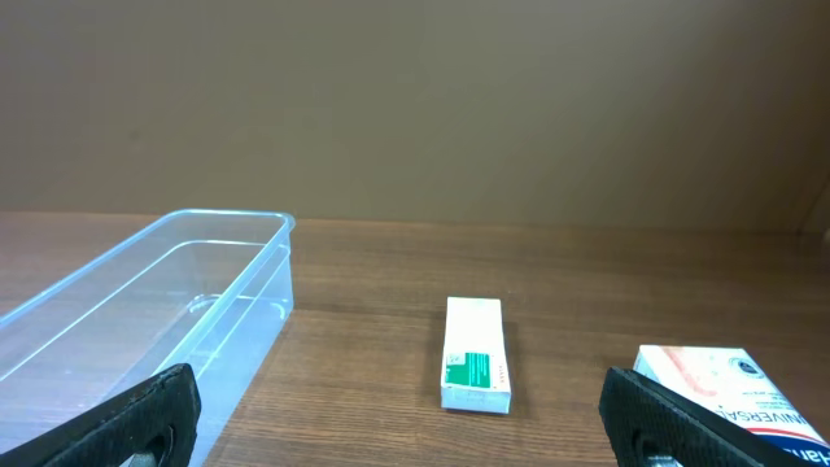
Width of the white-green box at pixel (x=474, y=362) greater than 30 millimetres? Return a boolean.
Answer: True
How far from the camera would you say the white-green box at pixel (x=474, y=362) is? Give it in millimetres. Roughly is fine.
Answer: 332 millimetres
